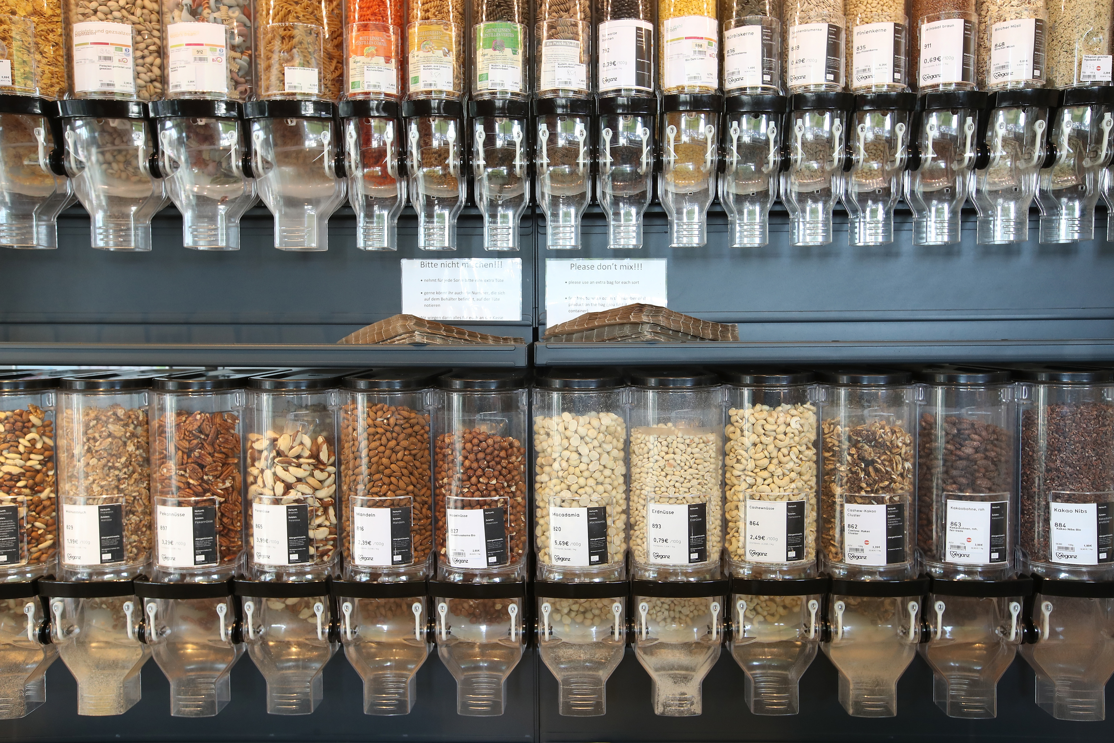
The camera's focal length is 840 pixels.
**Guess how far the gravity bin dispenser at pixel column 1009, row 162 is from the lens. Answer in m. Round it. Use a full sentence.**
The depth of the gravity bin dispenser at pixel column 1009, row 162 is 1.4 m.

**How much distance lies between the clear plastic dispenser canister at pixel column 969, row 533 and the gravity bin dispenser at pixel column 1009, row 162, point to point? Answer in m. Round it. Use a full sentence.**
The straight-line distance between the clear plastic dispenser canister at pixel column 969, row 533 and the gravity bin dispenser at pixel column 1009, row 162 is 0.6 m.

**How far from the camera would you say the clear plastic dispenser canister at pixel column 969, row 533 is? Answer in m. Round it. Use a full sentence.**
Along the camera's viewing axis, the clear plastic dispenser canister at pixel column 969, row 533 is 1.3 m out.

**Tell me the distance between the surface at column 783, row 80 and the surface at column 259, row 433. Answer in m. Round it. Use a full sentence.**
The distance from the surface at column 783, row 80 to the surface at column 259, row 433 is 1.1 m.

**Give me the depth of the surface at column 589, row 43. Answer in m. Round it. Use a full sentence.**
The surface at column 589, row 43 is at a depth of 1.4 m.

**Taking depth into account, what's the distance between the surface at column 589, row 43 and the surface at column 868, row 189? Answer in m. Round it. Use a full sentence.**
In the real scene, the surface at column 589, row 43 and the surface at column 868, row 189 are separated by 0.5 m, point to point.

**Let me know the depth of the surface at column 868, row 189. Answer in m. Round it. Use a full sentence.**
Along the camera's viewing axis, the surface at column 868, row 189 is 1.4 m out.

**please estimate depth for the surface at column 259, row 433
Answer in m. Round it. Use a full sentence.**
From the look of it, the surface at column 259, row 433 is 1.4 m from the camera.

